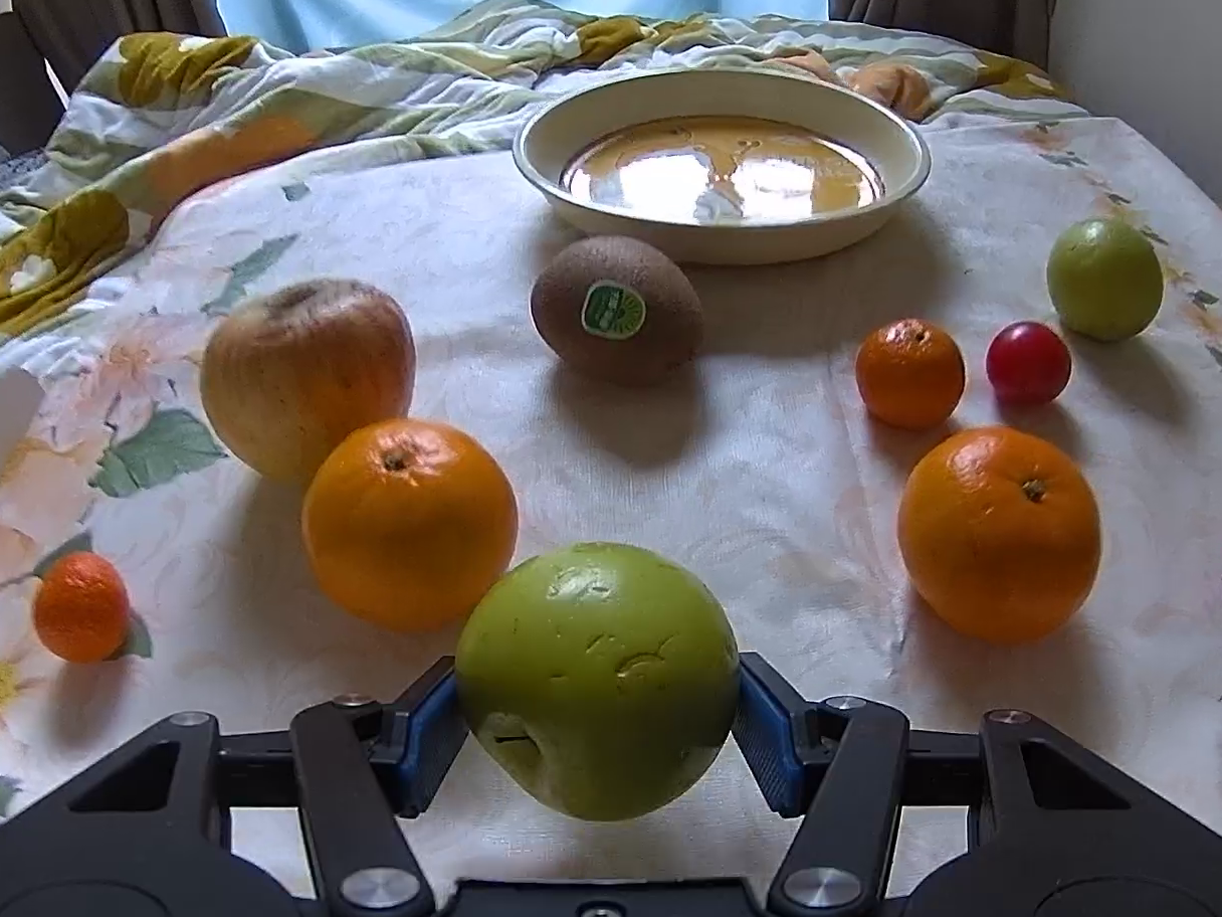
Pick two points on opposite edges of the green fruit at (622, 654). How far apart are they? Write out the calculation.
Physical size ~ 4.8 cm
Edges: (507, 770), (698, 580)
Size in the image = sqrt((698 - 507)**2 + (770 - 580)**2) = 269 px
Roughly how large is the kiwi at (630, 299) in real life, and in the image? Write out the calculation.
Physical size ~ 4.9 cm
Edges: (568, 362), (670, 260)
Size in the image = sqrt((670 - 568)**2 + (362 - 260)**2) = 144 px
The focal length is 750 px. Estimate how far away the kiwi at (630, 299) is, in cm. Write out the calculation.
Distance from the camera = focal length * physical size / size in the image = 750 * 4.9 / 144 = 25.5 cm
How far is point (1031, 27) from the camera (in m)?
1.055
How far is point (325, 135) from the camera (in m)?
0.839
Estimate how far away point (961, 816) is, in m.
0.150
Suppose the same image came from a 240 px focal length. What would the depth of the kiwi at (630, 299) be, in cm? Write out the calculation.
Distance from the camera = focal length * physical size / size in the image = 240 * 4.9 / 144 = 8.2 cm
